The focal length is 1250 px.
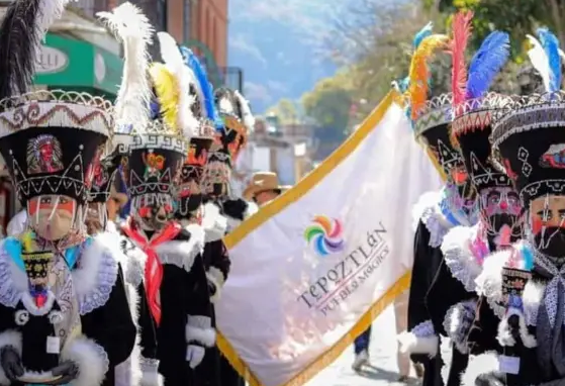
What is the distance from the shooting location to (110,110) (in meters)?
5.72

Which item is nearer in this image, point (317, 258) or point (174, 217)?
point (174, 217)

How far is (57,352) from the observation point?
5.33 meters

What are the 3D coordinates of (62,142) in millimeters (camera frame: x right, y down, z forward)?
(-967, -220, 5467)

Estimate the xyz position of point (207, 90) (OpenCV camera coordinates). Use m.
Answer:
(-0.55, -0.75, 9.15)

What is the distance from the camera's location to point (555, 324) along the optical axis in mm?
5036

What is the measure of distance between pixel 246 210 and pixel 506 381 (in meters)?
6.40

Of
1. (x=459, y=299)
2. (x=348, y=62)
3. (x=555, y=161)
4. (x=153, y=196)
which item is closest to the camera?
(x=555, y=161)

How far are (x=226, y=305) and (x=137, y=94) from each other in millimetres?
3182

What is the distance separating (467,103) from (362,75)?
3799 cm

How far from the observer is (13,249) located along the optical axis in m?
5.49

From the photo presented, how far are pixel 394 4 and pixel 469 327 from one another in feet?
132

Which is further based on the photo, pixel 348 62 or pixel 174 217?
pixel 348 62

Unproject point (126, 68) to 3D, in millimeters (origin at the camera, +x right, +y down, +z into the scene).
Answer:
(-875, -702, 7021)

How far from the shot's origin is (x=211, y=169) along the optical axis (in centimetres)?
1049

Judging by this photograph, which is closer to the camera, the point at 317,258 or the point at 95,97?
the point at 95,97

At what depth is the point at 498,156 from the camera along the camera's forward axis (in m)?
5.48

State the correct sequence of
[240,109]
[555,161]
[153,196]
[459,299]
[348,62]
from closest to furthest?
[555,161] → [459,299] → [153,196] → [240,109] → [348,62]

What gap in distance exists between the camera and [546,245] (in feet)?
16.7

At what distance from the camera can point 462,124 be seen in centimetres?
645

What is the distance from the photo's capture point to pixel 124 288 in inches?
223

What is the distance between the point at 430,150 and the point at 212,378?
228cm

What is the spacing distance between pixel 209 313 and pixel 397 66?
900 inches
